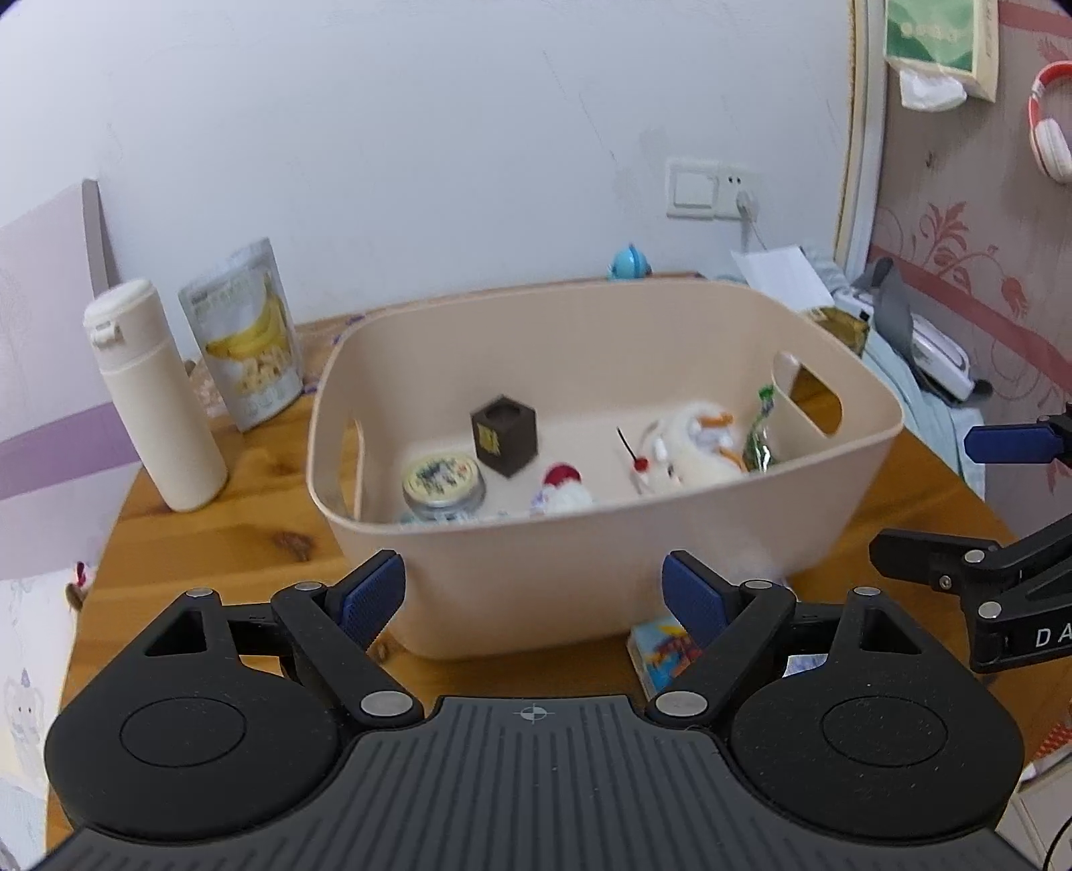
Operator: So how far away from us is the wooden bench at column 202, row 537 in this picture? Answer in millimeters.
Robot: Looks like 311 mm.
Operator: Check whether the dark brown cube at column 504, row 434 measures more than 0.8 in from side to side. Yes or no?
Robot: yes
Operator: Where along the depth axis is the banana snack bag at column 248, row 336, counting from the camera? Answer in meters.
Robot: I'd estimate 0.398 m.
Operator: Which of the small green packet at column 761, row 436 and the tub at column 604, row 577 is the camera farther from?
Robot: The small green packet is farther.
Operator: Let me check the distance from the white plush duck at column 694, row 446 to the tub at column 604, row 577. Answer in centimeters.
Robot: My estimate is 13.1 cm.
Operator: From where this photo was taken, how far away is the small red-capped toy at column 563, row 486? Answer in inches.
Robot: The depth is 11.0 in.
